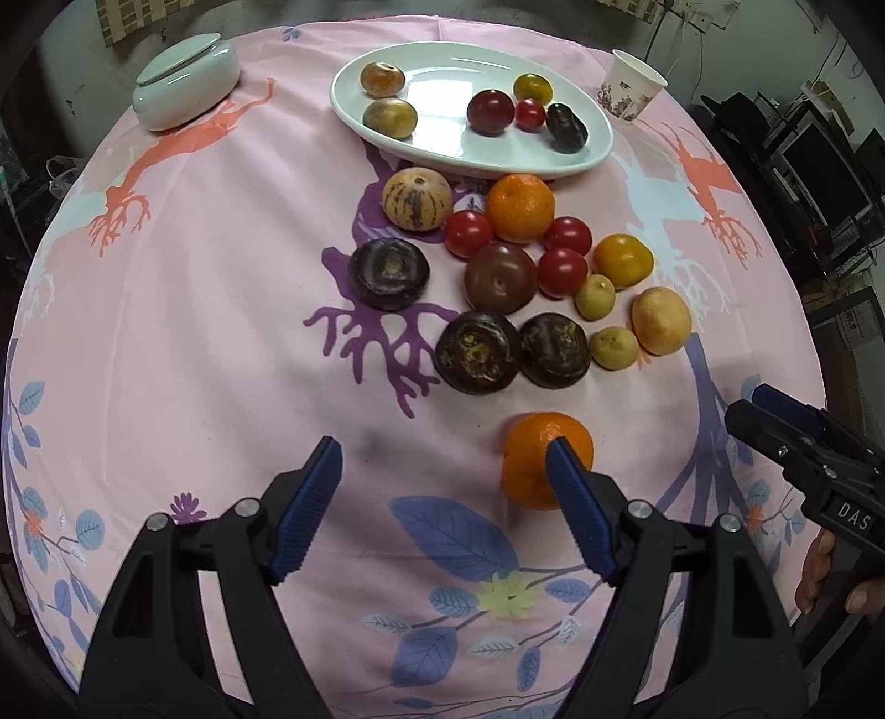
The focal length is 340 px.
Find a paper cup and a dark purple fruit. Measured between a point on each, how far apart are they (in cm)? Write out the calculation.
Paper cup: at (619, 95), depth ≈ 26.1 cm
Dark purple fruit: at (388, 273), depth ≈ 17.2 cm
Gap in the image plane ≈ 33.3 cm
Depth gap = 26.1 - 17.2 = 8.9 cm
Total distance = sqrt(gap in the image plane^2 + depth gap^2) = sqrt(33.3^2 + 8.9^2) = 34.5 cm
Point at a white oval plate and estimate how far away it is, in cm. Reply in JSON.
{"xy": [443, 73], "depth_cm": 27.3}
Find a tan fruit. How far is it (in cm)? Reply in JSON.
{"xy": [662, 318], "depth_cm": 17.8}
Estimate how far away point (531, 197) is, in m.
0.180
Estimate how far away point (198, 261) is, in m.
0.178
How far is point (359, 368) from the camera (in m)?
0.173
